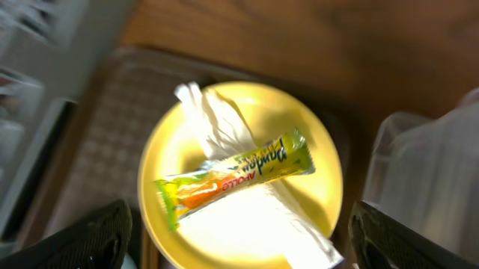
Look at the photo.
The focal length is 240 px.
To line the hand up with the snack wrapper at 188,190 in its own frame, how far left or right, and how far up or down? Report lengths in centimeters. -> It's 4.1 centimeters to the left and 5.9 centimeters down.
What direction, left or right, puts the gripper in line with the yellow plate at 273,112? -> Looks like right.
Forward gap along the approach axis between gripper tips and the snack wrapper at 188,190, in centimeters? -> 9.5 centimeters.
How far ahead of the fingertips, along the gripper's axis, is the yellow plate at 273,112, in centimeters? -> 15.7 centimeters forward.
